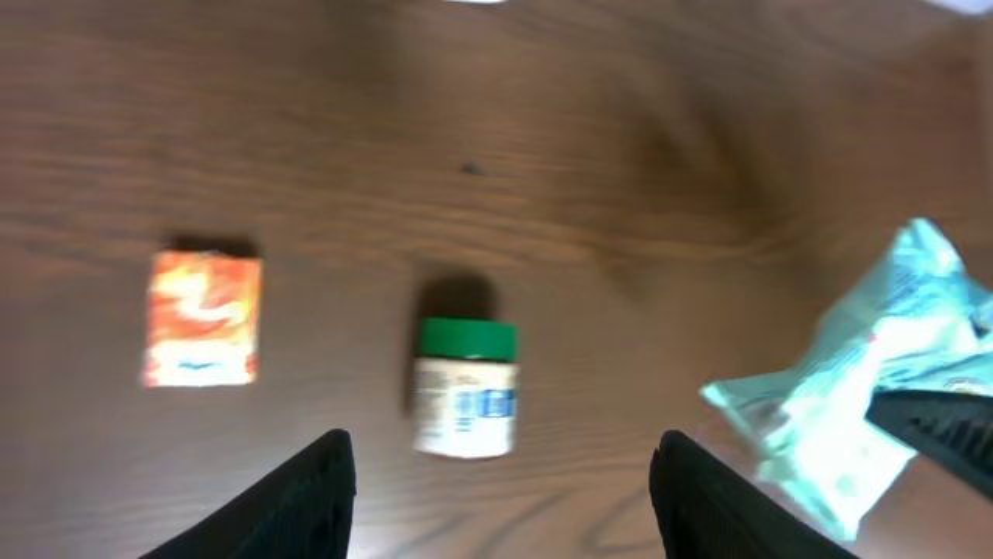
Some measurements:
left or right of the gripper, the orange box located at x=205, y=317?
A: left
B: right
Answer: A
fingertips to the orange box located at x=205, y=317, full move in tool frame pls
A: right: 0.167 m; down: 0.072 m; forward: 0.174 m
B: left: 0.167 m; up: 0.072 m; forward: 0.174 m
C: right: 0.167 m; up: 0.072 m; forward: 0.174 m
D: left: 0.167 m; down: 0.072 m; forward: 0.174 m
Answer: D
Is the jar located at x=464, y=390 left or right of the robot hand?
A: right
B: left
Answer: B
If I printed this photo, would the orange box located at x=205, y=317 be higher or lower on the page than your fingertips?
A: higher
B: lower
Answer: A
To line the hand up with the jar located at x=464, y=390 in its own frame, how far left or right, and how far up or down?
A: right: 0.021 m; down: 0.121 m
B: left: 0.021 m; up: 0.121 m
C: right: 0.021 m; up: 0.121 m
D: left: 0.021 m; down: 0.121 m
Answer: D
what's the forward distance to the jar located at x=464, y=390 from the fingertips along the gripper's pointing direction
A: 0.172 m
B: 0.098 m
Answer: A
